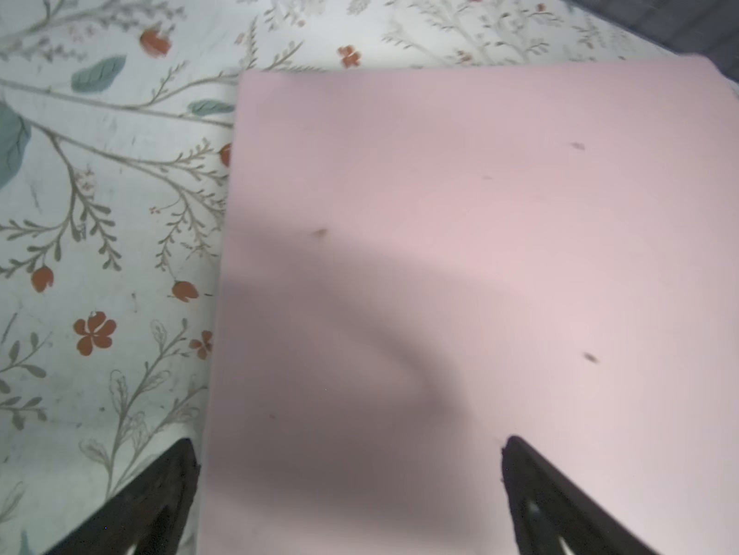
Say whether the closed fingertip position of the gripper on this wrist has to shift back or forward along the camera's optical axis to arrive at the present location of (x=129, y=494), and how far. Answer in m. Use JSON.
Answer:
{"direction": "back", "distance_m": 0.026}

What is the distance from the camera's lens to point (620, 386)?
0.439 ft

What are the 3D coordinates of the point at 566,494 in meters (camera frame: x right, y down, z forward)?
(0.044, 0.046, 0.074)

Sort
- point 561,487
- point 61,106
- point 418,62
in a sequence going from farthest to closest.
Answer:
point 418,62
point 61,106
point 561,487

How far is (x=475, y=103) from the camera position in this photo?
173 millimetres

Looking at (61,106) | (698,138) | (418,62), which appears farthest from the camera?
(418,62)

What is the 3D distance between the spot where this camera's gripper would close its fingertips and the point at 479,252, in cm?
9.4

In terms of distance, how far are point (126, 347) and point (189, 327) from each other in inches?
1.04

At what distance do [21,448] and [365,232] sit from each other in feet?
0.530

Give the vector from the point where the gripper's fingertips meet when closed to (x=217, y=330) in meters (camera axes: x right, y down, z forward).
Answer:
(-0.062, -0.028, 0.043)

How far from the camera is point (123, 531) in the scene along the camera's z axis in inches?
2.42

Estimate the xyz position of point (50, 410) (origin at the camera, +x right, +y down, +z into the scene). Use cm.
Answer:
(-13.1, 5.1, 11.8)

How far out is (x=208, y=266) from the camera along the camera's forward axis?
151 millimetres

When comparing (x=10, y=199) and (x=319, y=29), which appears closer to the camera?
(x=10, y=199)

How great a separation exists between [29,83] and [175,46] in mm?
71

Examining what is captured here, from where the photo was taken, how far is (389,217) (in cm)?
14.5

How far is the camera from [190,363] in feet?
0.459

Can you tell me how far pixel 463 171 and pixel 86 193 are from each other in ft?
0.589

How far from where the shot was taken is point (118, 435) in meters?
0.125

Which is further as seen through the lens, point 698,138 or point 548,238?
point 698,138

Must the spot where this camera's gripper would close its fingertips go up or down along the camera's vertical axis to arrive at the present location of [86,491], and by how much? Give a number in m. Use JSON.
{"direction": "down", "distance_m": 0.030}

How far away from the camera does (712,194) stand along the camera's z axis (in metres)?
0.165

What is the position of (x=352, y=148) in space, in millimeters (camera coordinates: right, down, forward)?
(-9, -63, 163)

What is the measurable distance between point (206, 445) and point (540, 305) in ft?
0.498

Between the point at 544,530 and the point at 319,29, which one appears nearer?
the point at 544,530

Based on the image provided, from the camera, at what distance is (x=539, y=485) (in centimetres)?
7.9
